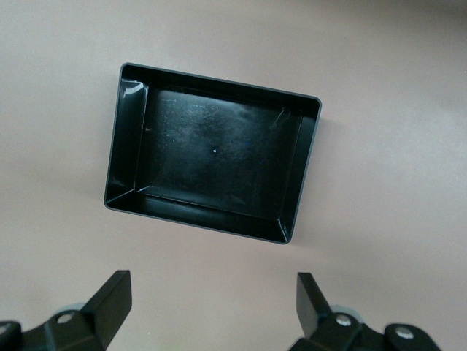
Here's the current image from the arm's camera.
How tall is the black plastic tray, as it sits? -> It's 8.7 cm tall.
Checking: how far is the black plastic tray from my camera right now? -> It's 55.6 cm away.
